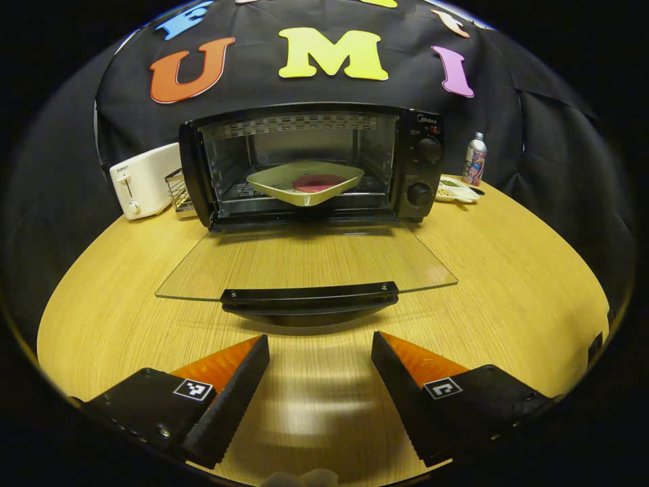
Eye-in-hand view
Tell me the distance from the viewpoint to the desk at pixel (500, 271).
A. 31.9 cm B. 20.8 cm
B
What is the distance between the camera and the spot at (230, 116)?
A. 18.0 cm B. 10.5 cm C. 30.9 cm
A
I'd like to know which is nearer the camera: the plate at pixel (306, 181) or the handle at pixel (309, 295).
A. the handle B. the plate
A
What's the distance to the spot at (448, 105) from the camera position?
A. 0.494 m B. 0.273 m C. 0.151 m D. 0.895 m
A
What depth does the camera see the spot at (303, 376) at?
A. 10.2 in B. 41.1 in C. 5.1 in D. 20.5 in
C
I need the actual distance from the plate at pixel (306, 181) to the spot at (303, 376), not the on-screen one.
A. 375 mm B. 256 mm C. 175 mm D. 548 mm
B
